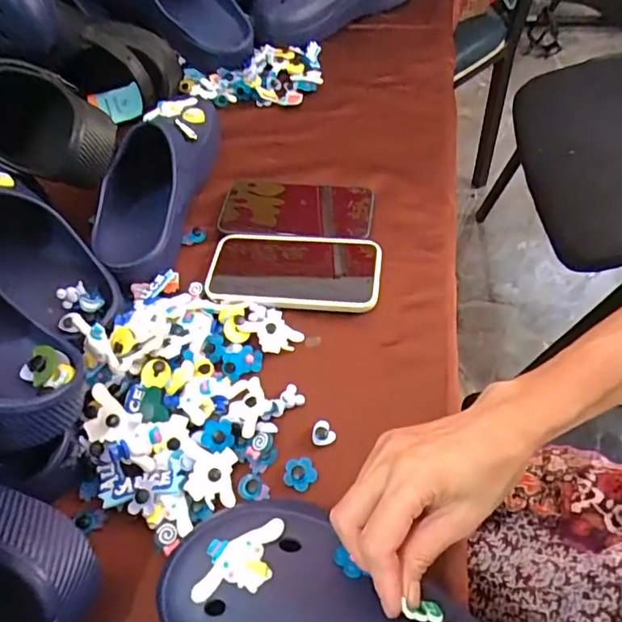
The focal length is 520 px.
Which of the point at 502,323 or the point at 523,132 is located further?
the point at 502,323

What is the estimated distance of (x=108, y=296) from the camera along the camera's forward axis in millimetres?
491

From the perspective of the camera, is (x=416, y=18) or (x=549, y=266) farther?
(x=549, y=266)

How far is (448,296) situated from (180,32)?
53.2 centimetres

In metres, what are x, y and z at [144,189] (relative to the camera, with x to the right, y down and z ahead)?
(-0.173, -0.127, 0.547)

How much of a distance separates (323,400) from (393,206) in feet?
0.784

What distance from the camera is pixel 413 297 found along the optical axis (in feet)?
1.640

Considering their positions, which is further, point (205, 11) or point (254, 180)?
point (205, 11)

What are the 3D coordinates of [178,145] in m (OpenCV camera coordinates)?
(-0.139, -0.174, 0.553)

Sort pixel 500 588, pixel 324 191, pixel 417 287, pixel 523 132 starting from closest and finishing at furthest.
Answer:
pixel 500 588, pixel 417 287, pixel 324 191, pixel 523 132

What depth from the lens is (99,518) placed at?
39.9 centimetres

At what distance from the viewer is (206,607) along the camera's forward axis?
305 mm

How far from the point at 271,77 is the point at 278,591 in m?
0.653

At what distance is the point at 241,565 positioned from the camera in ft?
1.021

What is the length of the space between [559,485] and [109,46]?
2.283 ft

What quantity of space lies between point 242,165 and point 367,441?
384 mm

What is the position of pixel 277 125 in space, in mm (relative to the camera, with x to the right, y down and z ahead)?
(-43, -239, 676)

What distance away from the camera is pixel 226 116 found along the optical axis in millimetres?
696

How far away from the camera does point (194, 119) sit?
23.56 inches

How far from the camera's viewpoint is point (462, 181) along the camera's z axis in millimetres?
1549

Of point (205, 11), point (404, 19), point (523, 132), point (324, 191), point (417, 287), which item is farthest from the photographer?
point (523, 132)

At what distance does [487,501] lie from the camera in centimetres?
28.7

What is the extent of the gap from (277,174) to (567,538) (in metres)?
0.467
